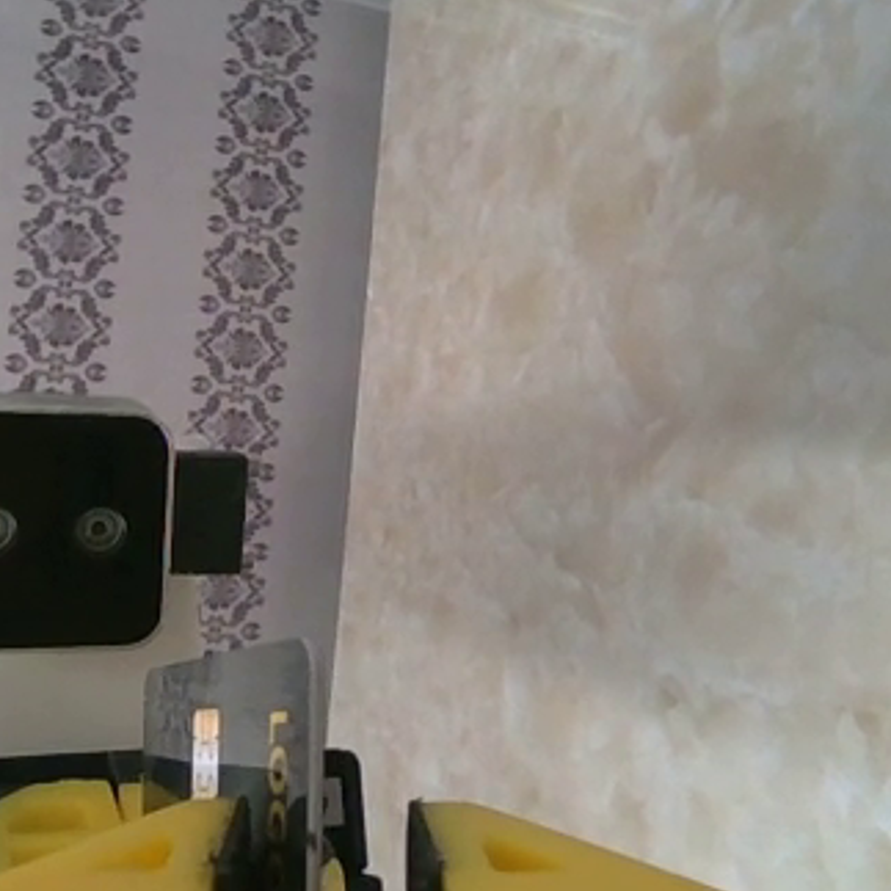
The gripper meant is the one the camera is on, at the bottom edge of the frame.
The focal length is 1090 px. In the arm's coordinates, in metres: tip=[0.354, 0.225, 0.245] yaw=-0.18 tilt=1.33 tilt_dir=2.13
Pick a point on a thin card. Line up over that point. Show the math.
Thin card: pixel (233, 721)
Going straight down, the gripper lands at: (336, 854)
Gap right in the image ≈ -0.009 m
Gap up in the image ≈ 0.012 m
Image right, in the arm's axes = (cos(yaw), sin(yaw)) = (cos(-0.18), sin(-0.18)) = (0.984, -0.179)
Image up, in the arm's axes = (-sin(yaw), cos(yaw)) = (0.179, 0.984)
Move = gap right · image right + gap up · image up = -0.009 · (0.984, -0.179) + 0.012 · (0.179, 0.984) = (-0.007, 0.013) m
Target = tip + move = (0.354, 0.225) + (-0.007, 0.013) = (0.347, 0.238) m
Length of the move = √((-0.007)² + 0.013²) = 0.015 m
Lined up already (within 0.02 m)? 0.015 < 0.02, so yes
